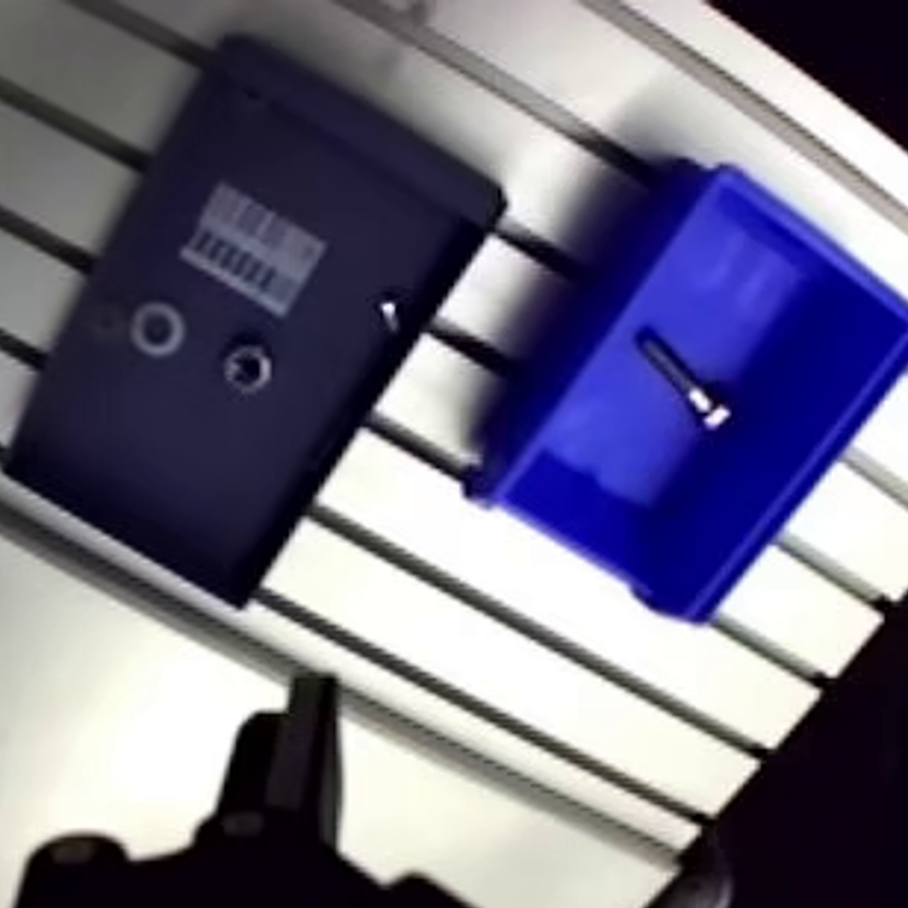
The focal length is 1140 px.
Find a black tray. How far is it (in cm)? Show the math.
Location: (196, 487)
Edge pixels: (106, 241), (375, 399)
Size in pixels = √((375 - 106)² + (399 - 241)²) = 312 px
Real size ≈ 12.9 cm
Depth = focal length × real size / size in pixels = 1140 × 12.9 / 312 = 47.1 cm
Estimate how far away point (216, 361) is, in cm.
46.5
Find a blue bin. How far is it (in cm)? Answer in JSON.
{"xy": [591, 487], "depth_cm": 48.4}
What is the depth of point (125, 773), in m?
0.56
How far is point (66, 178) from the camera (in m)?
0.44
